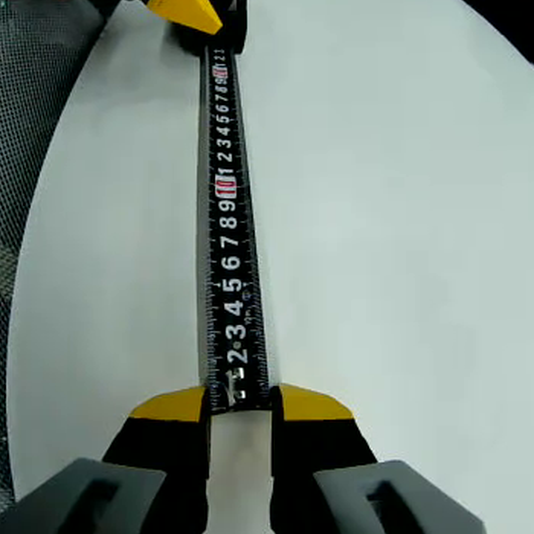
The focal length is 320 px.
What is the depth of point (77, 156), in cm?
18.6
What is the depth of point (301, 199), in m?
0.170
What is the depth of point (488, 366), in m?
0.125
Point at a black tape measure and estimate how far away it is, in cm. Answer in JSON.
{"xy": [235, 380], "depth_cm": 10.8}
